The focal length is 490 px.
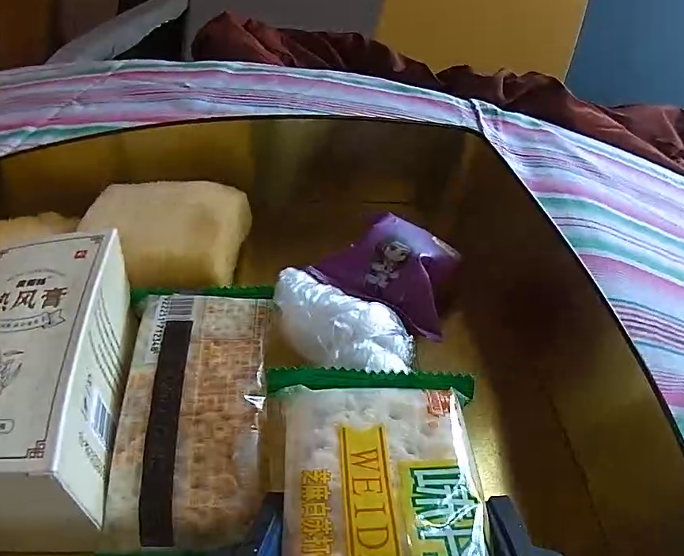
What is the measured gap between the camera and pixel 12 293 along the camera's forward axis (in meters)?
0.131

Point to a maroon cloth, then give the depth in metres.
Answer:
[547,94], 0.438 metres

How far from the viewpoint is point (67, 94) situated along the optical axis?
0.379m

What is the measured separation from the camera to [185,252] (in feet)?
0.583

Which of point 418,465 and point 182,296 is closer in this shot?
point 418,465

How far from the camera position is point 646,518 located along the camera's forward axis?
0.387ft

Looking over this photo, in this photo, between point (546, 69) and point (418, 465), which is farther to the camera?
point (546, 69)

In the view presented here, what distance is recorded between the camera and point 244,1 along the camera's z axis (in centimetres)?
83.2

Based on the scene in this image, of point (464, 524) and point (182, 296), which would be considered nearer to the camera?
point (464, 524)

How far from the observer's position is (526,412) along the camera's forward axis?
176mm

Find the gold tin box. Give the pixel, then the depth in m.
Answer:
(595, 395), 0.152 m

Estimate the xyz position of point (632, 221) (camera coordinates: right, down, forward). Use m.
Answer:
(0.213, -0.051, 0.316)

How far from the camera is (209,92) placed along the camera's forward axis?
374 mm

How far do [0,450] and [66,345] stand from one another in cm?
3.5

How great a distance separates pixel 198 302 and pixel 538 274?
134mm

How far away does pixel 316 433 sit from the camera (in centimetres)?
11.2

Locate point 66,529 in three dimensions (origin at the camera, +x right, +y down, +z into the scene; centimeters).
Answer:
(-7.9, 6.4, 10.5)

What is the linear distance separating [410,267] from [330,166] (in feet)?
0.290

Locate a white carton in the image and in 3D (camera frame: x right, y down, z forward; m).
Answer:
(29,387), at (-0.082, 0.024, 0.105)

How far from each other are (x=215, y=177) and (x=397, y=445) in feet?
0.587

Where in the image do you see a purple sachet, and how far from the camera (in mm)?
[397,276], 183 mm
